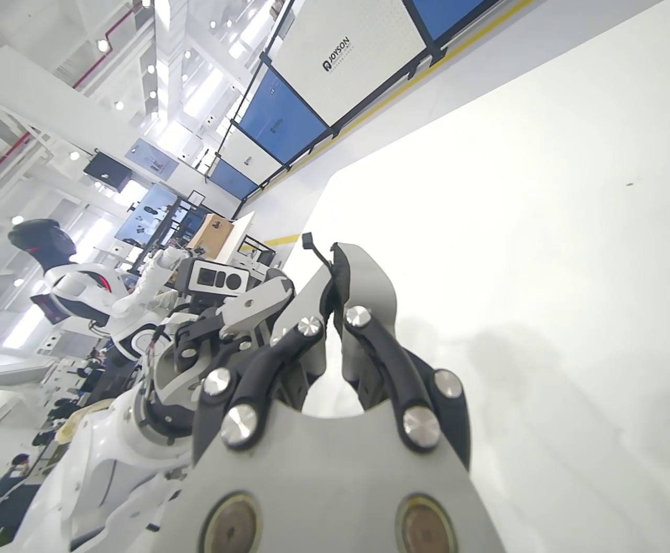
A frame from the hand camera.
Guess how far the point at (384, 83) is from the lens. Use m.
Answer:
2.35 m
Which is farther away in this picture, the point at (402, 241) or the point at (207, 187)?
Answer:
the point at (207, 187)
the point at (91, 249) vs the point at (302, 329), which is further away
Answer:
the point at (91, 249)
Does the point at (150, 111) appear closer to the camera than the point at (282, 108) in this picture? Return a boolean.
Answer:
false
